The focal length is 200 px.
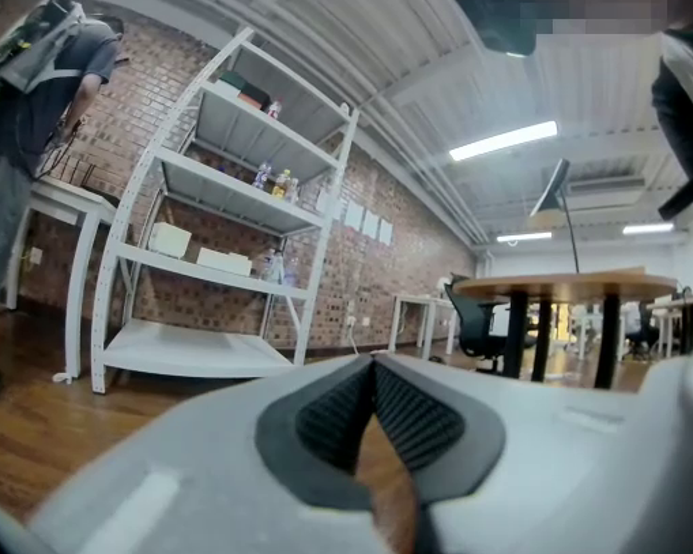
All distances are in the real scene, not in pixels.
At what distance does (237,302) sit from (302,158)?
1044 millimetres

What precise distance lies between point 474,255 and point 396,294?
10.583 feet

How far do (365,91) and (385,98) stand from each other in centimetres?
21.5

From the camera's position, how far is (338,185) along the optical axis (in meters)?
1.137

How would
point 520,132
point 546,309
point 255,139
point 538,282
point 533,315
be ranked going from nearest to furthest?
point 538,282 < point 546,309 < point 255,139 < point 520,132 < point 533,315

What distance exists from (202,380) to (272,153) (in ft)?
4.430

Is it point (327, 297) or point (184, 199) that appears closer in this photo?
point (184, 199)

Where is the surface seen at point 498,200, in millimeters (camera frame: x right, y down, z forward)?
(2776, -1344, 3016)

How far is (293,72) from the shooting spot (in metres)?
0.844

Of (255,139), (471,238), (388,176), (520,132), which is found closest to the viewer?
(255,139)

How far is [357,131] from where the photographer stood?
6.422 ft

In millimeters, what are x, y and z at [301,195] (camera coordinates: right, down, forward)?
(-370, -656, 1567)

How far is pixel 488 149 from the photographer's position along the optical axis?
1.494 meters

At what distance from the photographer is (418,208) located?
273.5 cm

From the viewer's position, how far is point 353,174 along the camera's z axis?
6.348ft

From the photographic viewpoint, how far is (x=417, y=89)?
1335 millimetres

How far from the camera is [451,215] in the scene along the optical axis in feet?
11.467

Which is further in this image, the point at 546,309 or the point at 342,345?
the point at 342,345

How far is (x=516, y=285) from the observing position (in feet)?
1.475

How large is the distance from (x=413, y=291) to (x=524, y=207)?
8.941ft

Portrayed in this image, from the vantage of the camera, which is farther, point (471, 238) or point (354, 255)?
point (471, 238)

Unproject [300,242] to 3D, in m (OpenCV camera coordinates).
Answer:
(-0.375, -0.271, 1.625)

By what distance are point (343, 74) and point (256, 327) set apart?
2362mm
